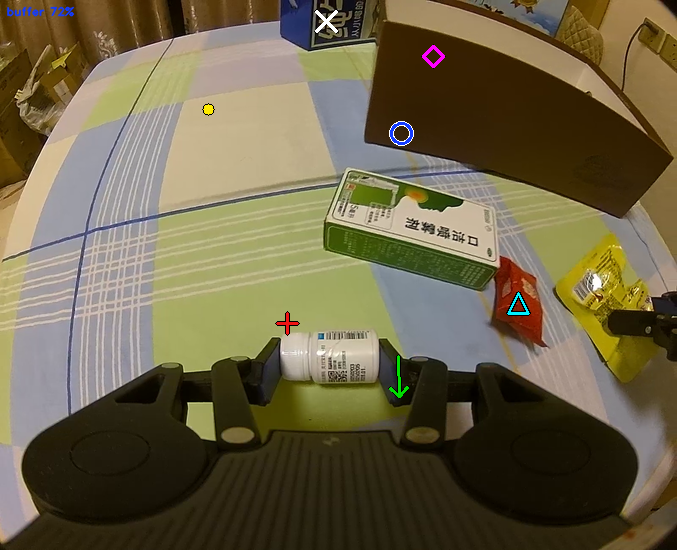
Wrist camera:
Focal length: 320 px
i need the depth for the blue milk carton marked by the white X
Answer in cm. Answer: 34.4 centimeters from the camera.
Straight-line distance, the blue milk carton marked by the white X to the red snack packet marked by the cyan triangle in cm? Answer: About 42.7 centimeters.
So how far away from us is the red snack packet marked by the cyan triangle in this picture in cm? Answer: That's 17.2 centimeters.
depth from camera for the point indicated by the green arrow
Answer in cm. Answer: Depth: 10.2 centimeters.
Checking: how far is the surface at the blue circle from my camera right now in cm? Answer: 25.5 centimeters.
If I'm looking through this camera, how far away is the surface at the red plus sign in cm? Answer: About 18.5 centimeters from the camera.
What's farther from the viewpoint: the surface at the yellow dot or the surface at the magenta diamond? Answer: The surface at the yellow dot is further.
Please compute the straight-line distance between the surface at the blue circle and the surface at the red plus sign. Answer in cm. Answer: It's about 18.9 centimeters.
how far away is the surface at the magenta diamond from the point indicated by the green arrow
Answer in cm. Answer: Estimated: 22.3 centimeters.
